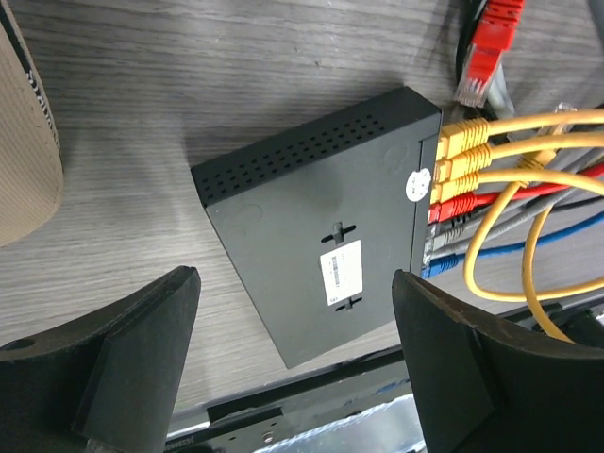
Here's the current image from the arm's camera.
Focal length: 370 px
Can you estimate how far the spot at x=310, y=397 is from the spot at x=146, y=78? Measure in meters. About 0.333 m.
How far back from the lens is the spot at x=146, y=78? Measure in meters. About 0.118 m.
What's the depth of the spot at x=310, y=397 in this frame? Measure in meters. About 0.365 m.
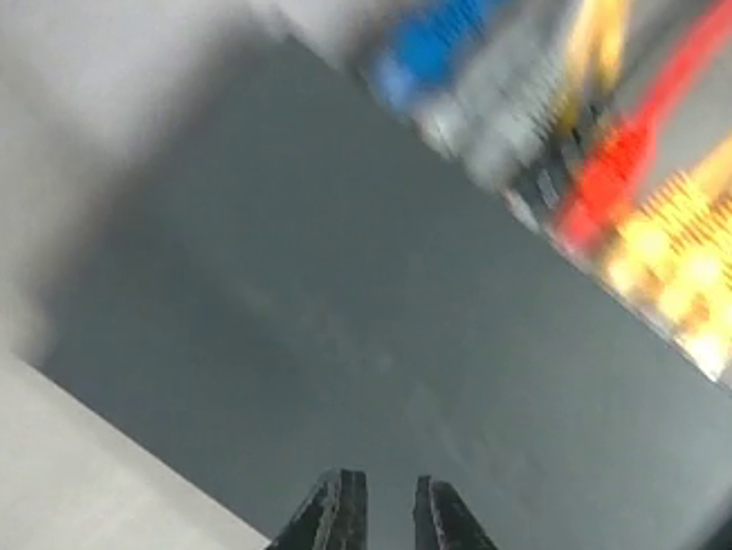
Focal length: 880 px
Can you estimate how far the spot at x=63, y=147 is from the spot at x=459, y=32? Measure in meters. About 0.100 m.
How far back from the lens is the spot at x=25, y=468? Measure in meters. About 0.240 m.
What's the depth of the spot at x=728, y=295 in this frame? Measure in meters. About 0.217 m.
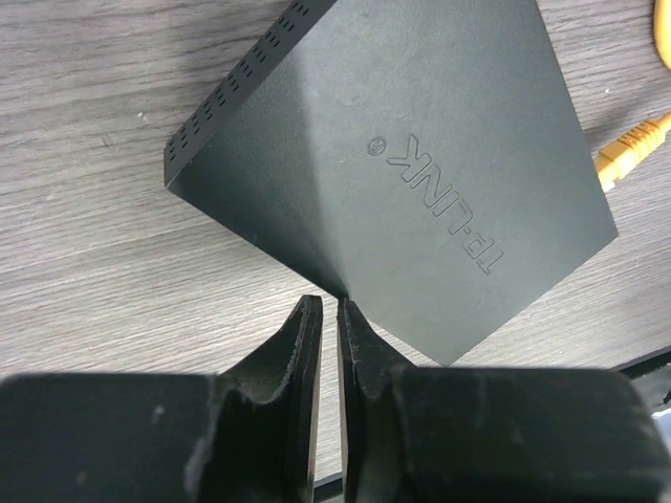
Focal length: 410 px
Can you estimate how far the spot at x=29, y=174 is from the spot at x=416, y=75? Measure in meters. About 0.108 m.
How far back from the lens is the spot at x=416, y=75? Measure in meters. About 0.101 m.
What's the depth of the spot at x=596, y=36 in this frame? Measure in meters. About 0.144 m.
